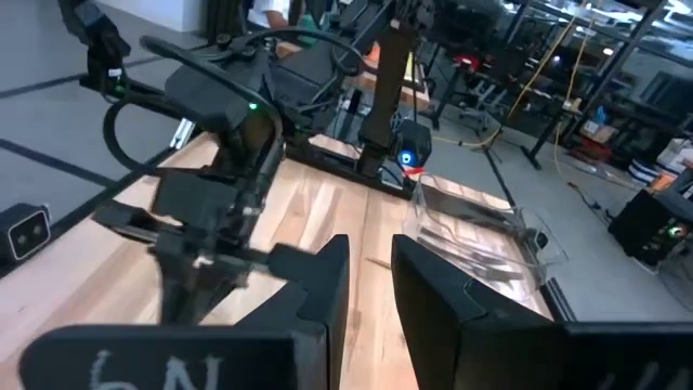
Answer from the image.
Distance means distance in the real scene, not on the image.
The spot at pixel (x=95, y=308) and the spot at pixel (x=599, y=194) sit about 513.4 centimetres from each other.
When the spot at pixel (x=325, y=121) and the spot at pixel (x=33, y=76) are compared by camera distance, the farther is the spot at pixel (x=33, y=76).
The distance between the lens and the spot at pixel (x=599, y=194) is 423.9 centimetres.
The camera is separated from the spot at pixel (x=376, y=181) by 77.5 centimetres.
The spot at pixel (x=272, y=210) lies at a distance from the spot at pixel (x=376, y=181) of about 26.5 centimetres.
